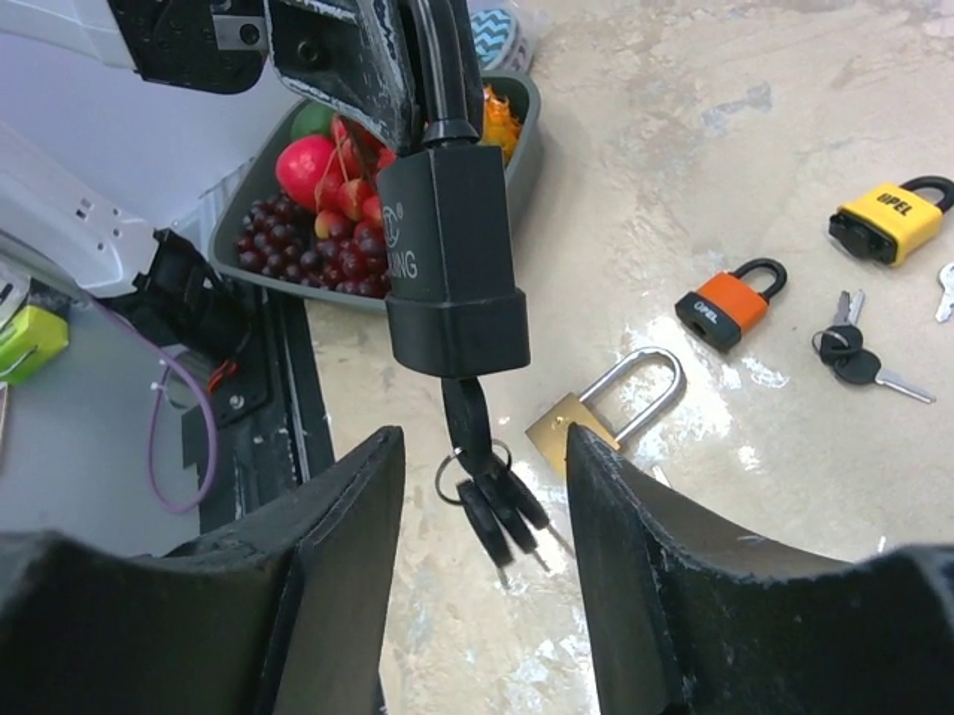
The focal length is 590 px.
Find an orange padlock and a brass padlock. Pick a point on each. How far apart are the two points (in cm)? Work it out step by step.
Orange padlock: at (720, 312), depth ≈ 38.5 cm
Brass padlock: at (547, 432), depth ≈ 41.3 cm
Gap in the image plane ≈ 13.8 cm
Depth gap = 41.3 − 38.5 = 2.8 cm
Straight-line distance = √(gap in the image plane² + depth gap²) = √(13.8² + 2.8²) = 14.1 cm
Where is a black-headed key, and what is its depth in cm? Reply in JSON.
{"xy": [862, 368], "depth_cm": 34.7}
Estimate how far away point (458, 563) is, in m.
0.418
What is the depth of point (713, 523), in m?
0.085
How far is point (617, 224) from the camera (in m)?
0.481
